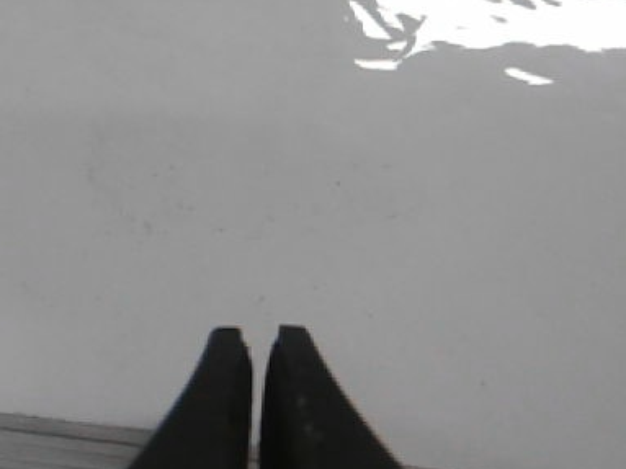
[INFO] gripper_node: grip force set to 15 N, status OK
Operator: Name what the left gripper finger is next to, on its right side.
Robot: The right gripper finger
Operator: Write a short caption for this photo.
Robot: Dark gripper facing a pale speckled surface
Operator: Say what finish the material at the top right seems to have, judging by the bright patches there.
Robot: Glossy, reflective
Operator: How far from the spot at (x=298, y=304) is the spot at (x=28, y=383)? [metres] Reply in plain English.
Robot: About 0.052 m.
Operator: How far does the spot at (x=185, y=339) lie from the point of view of this shot? [metres] Reply in plain English.
Robot: Roughly 0.154 m.
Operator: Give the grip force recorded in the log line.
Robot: 15 N
